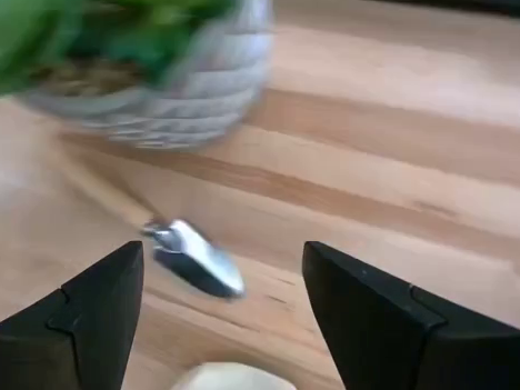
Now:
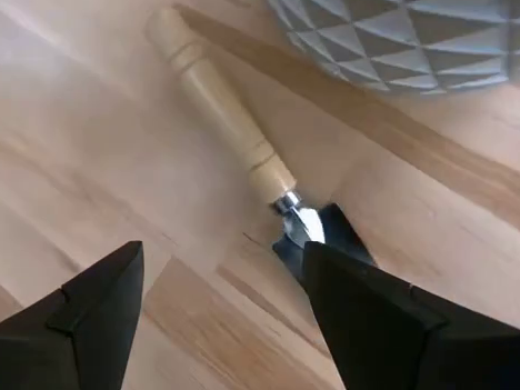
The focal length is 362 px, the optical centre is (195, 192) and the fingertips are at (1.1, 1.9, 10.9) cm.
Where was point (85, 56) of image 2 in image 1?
[14, 178]
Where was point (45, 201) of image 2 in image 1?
[12, 278]
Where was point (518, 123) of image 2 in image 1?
[255, 143]
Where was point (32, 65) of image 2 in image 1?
out of view
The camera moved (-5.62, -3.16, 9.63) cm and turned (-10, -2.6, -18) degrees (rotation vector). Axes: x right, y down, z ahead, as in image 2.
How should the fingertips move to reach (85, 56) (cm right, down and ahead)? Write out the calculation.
In image 1: (14, 178)
Lens distortion: small
Corrected for the turn = (14, 178) rotated by (10, 2.6, 18) degrees = (51, 61)
Disparity in x = 51 - 85 = -34 px
Pixels from centre = 51 - 195 = -144 px
Depth = (focal length * move right - pixels from centre * move ahead) / disparity = (362 * (-5.62) - (-144) * 9.63) / (-34) = (-2034.44 - (-1386.72)) / (-34) = -647.72 / (-34) = 19.1 cm
Right of the camera ~ -5.9 cm
Down from the camera ~ -7.3 cm
From the fingertips = (right, down, depth) - fingertips = (-5.9, -7.3, 19.1) - (1.1, 1.9, 10.9) = (-7.0, -9.2, 8.2) cm
Between the fingers? no
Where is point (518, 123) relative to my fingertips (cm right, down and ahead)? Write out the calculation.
In image 1: (255, 143)
Lens distortion: small
Corrected for the turn = (255, 143) rotated by (10, 2.6, 18) degrees = (297, 102)
Disparity in x = 297 - 518 = -221 px
Pixels from centre = 297 - 195 = 102 px
Depth = (focal length * move right - pixels from centre * move ahead) / disparity = (362 * (-5.62) - 102 * 9.63) / (-221) = (-2034.44 - 982.26) / (-221) = -3016.7 / (-221) = 13.7 cm
Right of the camera ~ 12.4 cm
Down from the camera ~ -2.6 cm
From the fingertips = (right, down, depth) - fingertips = (12.4, -2.6, 13.7) - (1.1, 1.9, 10.9) = (11.3, -4.5, 2.8) cm
Between the fingers? no
